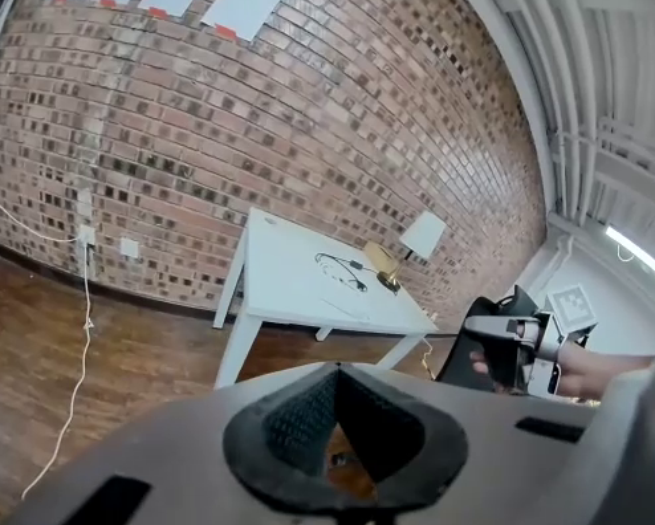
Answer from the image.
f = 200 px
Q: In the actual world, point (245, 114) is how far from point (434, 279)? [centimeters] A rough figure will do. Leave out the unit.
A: 176
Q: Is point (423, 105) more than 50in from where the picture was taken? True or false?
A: False
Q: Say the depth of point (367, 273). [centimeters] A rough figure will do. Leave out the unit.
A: 91
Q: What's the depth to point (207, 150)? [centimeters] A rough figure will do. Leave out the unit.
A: 66
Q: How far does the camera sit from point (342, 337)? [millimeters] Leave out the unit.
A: 1596
